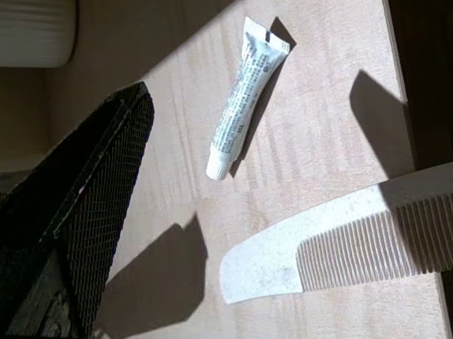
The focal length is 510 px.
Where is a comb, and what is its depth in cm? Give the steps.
Position in the image: (405, 227)
Edges: (390, 179), (404, 278)
Size in the image = √((404 − 390)² + (278 − 179)²) = 100 px
Physical size ≈ 2.8 cm
Depth = focal length × physical size / size in the image = 510 × 2.8 / 100 = 14.3 cm
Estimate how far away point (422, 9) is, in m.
0.156
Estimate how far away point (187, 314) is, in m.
0.272
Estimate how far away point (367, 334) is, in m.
0.161
